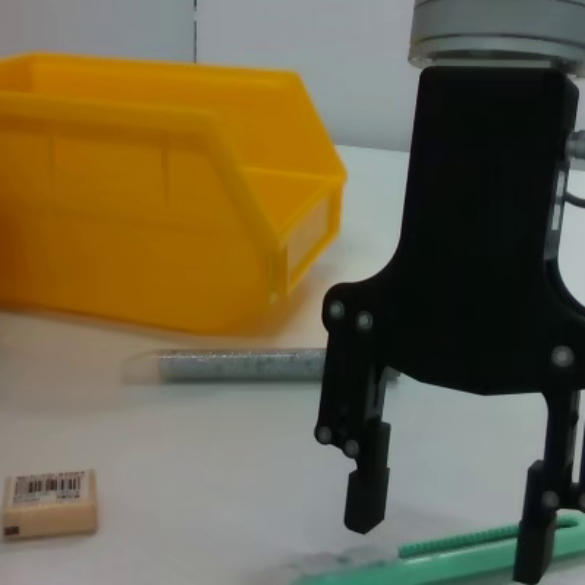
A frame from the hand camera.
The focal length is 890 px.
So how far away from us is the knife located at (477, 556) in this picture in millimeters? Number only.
294
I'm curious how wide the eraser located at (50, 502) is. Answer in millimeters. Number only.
21
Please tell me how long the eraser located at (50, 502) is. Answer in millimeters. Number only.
32
